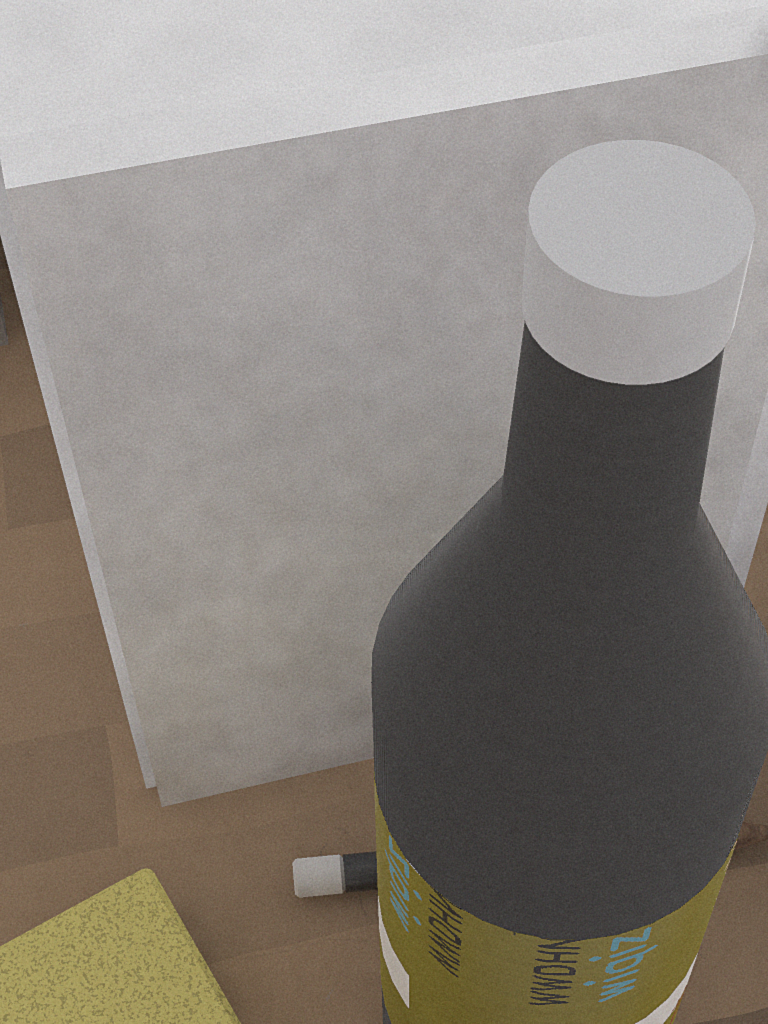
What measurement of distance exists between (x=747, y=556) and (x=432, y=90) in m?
0.216

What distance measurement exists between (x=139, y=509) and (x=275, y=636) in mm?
71

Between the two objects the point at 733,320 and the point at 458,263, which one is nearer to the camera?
the point at 733,320

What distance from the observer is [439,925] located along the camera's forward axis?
1.117ft

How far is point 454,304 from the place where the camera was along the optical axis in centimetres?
36.5

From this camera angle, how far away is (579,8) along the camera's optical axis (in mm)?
341

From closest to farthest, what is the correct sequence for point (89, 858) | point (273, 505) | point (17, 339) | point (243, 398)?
point (243, 398) < point (273, 505) < point (89, 858) < point (17, 339)

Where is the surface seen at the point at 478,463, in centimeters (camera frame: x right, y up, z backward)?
(2.3, 1.2, -41.2)

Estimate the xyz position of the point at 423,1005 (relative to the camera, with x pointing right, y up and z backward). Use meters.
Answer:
(0.009, -0.112, -0.382)

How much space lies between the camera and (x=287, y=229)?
336 millimetres

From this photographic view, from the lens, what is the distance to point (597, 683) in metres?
0.276

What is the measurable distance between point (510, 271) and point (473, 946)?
0.460 feet

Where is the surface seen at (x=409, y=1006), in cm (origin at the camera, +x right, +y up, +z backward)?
(0.6, -11.5, -39.4)

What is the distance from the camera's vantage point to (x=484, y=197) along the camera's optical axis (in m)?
0.342

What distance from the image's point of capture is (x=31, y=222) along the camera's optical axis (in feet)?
1.043

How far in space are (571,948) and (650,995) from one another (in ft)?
0.148

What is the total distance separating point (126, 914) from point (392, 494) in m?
0.141

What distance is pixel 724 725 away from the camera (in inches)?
11.48

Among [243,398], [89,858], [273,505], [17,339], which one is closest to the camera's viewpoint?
[243,398]

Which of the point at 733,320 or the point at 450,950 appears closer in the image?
the point at 733,320

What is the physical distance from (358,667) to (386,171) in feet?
0.590

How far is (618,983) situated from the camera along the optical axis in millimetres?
345
